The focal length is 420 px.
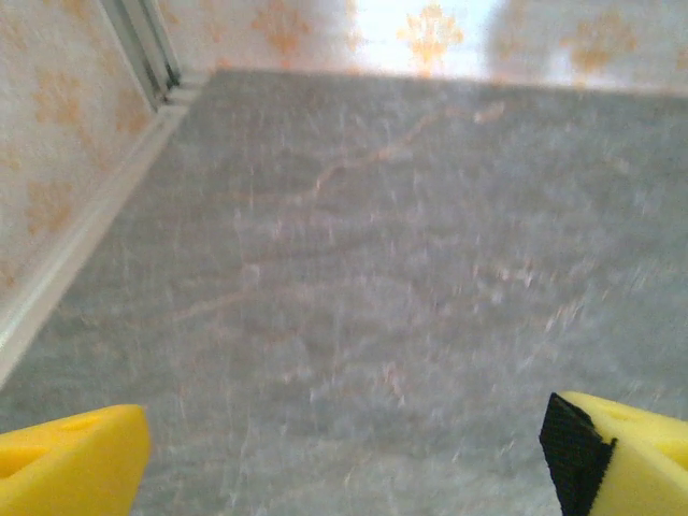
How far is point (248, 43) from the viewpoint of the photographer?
429 millimetres

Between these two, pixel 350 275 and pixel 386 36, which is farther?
pixel 386 36

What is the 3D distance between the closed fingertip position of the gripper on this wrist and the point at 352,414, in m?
0.14

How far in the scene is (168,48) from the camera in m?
0.45

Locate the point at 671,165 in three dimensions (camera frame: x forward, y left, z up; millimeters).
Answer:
(318, -253, 72)

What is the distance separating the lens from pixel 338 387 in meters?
0.23

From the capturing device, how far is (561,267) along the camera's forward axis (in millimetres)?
270

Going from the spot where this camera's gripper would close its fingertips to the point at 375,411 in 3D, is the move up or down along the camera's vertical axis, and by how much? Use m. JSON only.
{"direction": "down", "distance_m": 0.046}

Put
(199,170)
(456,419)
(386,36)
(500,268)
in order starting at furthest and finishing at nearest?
(386,36)
(199,170)
(500,268)
(456,419)

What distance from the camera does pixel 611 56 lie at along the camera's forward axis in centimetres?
36.5

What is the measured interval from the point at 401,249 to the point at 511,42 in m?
0.23

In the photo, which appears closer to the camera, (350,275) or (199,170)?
(350,275)

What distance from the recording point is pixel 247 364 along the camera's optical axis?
0.802 feet

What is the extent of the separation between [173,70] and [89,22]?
0.09m

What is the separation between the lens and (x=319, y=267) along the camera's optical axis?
0.28 meters

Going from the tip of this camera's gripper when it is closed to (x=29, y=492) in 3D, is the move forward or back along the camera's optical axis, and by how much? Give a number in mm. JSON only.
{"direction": "back", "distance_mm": 32}

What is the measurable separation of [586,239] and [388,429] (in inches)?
7.26

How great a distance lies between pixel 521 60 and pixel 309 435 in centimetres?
36.8

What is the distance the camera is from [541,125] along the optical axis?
35.6cm

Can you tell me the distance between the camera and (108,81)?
40.9cm

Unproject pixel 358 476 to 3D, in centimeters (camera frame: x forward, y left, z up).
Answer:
(20.6, -1.0, -10.7)

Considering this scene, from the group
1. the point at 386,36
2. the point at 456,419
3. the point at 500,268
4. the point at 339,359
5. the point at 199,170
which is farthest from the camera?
the point at 386,36

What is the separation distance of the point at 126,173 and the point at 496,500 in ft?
1.17

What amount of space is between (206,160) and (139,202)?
0.07m

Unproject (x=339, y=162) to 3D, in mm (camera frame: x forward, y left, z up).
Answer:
(343, 0, 78)

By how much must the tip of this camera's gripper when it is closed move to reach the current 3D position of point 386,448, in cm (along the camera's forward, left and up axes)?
(11.9, -2.3, -6.1)

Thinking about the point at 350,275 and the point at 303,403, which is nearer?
the point at 303,403
